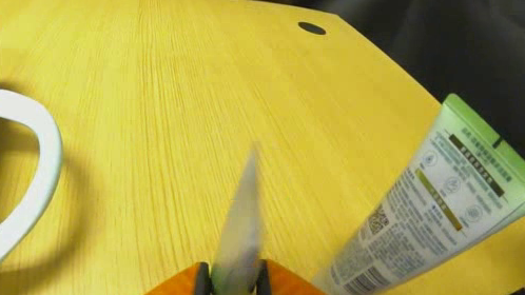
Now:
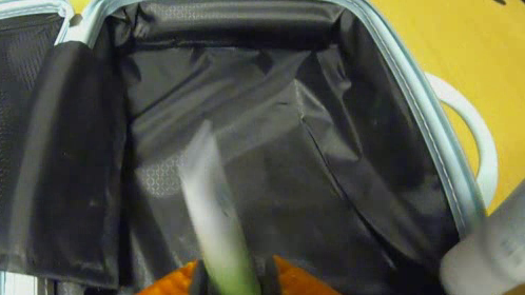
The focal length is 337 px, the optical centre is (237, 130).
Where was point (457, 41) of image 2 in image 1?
[202, 72]
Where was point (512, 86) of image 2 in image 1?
[284, 117]
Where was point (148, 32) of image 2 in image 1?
out of view
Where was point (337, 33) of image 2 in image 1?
out of view
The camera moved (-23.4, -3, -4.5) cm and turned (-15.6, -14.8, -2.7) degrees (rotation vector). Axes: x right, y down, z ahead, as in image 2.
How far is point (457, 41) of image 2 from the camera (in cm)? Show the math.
Same point in image 1: (202, 72)
Lens distortion: too large to triangulate
Estimated depth: about 36.3 cm
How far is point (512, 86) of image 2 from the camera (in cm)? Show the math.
Same point in image 1: (284, 117)
Lens distortion: too large to triangulate
Estimated depth: about 33.1 cm
